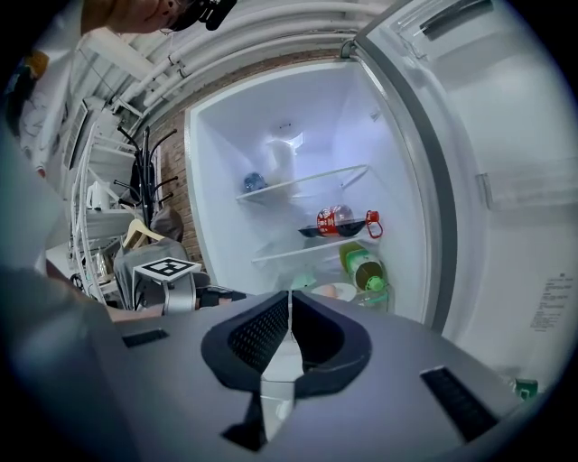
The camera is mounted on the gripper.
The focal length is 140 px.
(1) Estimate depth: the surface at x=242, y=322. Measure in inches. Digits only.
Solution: 2.4
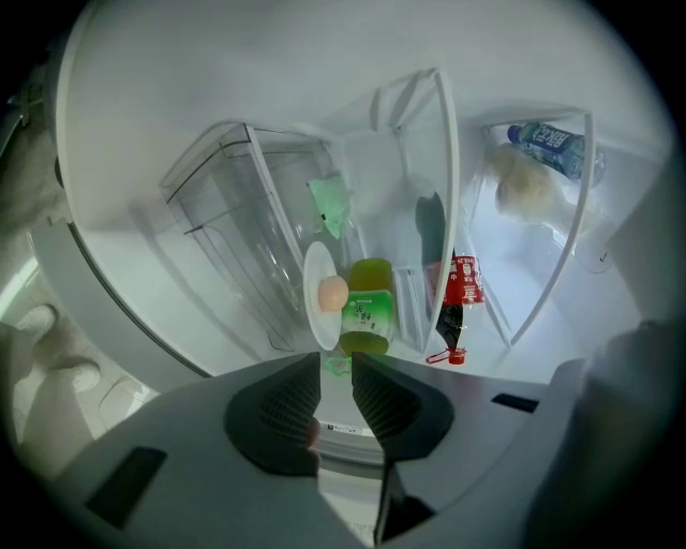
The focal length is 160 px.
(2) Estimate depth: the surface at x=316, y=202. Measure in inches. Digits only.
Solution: 9.6
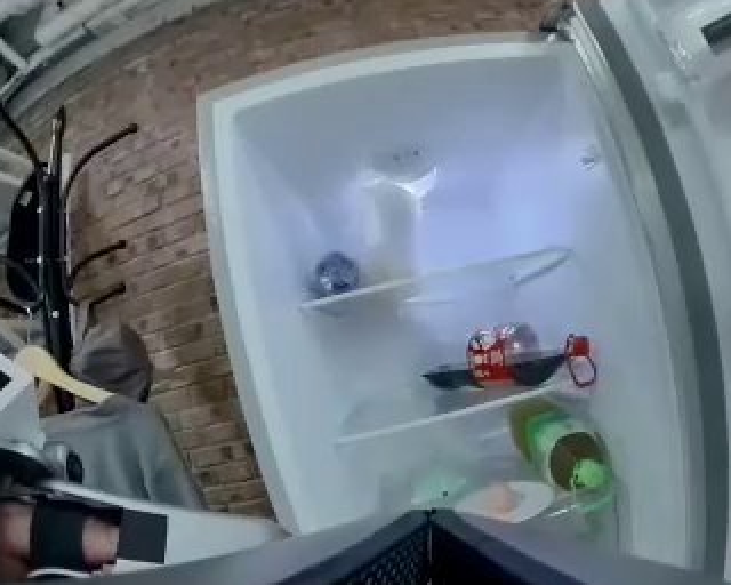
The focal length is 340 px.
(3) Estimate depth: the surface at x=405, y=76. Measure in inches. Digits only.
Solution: 14.9
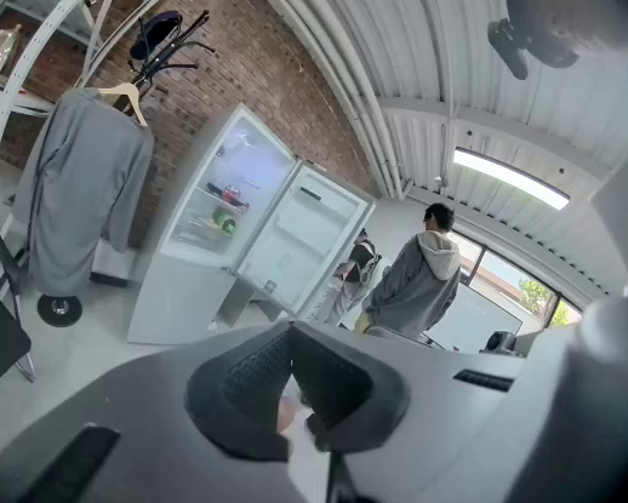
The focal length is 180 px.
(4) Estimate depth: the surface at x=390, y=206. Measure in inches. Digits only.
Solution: 123.5
